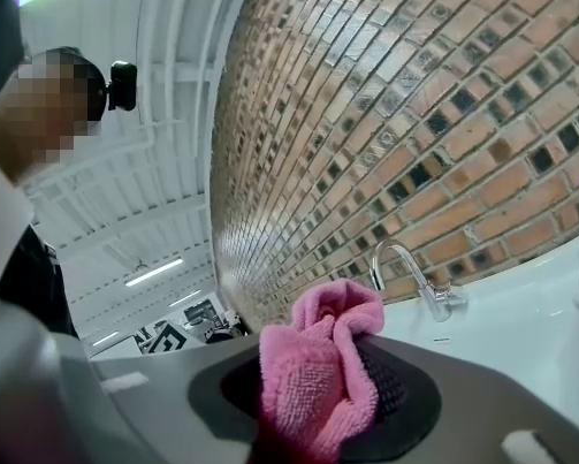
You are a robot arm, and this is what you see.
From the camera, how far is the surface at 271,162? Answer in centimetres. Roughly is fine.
78 centimetres
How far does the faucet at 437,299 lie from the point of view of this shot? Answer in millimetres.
278 millimetres
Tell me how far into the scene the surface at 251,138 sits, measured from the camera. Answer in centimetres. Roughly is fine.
86 centimetres
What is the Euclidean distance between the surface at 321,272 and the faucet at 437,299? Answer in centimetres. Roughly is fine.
50 centimetres
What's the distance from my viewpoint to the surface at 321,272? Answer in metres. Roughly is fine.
0.74 metres
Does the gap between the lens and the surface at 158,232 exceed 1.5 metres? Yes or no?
yes
